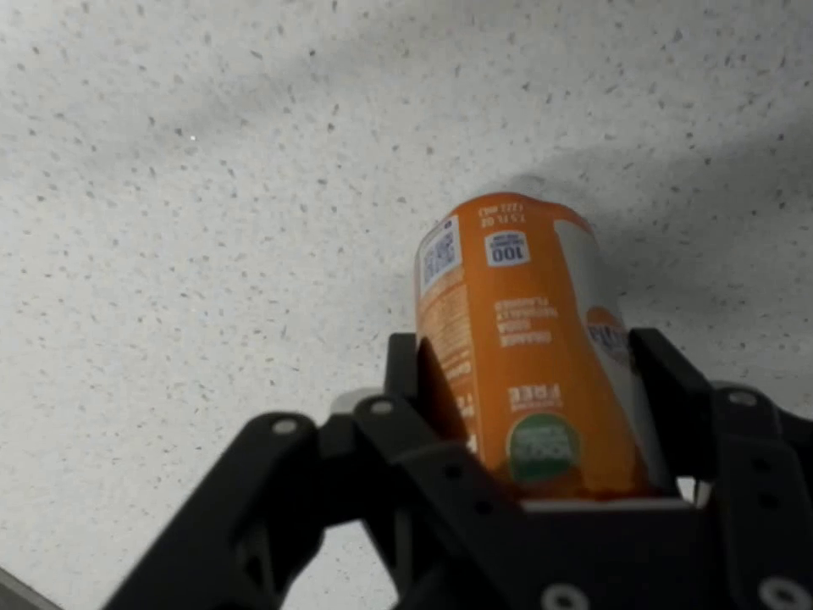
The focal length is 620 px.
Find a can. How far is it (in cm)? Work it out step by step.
Pixel: (519, 339)
Edge pixels: (429, 384), (626, 329)
Size in the image = √((626 − 429)² + (384 − 329)²) = 205 px
Real size ≈ 5.1 cm
Depth = focal length × real size ÷ size in the image = 620 × 5.1 ÷ 205 = 15.4 cm
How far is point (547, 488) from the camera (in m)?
0.12
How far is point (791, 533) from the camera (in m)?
0.08
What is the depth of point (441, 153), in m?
0.20
